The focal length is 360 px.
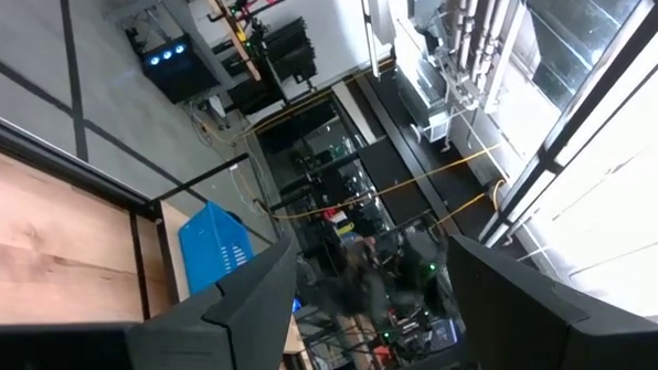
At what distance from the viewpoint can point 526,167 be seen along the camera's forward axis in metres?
2.955

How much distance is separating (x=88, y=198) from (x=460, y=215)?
15.128 feet

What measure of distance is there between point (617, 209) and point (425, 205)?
204.2 centimetres

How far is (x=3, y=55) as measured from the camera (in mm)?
1741

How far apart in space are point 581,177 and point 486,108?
123.7 cm

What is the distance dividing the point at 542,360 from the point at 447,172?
493.4cm

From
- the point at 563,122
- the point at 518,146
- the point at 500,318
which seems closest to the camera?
the point at 500,318

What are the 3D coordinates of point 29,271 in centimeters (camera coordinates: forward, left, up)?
(30.8, 25.6, -7.4)

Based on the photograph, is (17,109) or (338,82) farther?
(338,82)

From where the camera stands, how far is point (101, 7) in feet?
10.116

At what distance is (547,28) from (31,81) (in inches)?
124.82

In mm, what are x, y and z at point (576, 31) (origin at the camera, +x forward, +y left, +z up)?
(2286, -1623, 1004)

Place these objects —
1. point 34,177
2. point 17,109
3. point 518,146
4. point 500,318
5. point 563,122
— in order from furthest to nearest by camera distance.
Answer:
1. point 518,146
2. point 563,122
3. point 17,109
4. point 34,177
5. point 500,318

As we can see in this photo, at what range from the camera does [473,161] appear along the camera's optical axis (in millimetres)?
4709

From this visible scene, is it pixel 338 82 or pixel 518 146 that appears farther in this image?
pixel 338 82

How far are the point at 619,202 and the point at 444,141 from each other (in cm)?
226.9

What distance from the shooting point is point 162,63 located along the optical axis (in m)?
3.225

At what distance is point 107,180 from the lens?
448mm

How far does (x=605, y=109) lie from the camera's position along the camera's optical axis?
6.690 feet

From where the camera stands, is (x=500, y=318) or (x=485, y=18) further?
(x=485, y=18)

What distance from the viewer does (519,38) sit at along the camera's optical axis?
3263mm

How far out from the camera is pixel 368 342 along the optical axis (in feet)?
6.690

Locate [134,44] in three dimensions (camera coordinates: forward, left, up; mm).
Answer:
(3262, 1749, 1260)
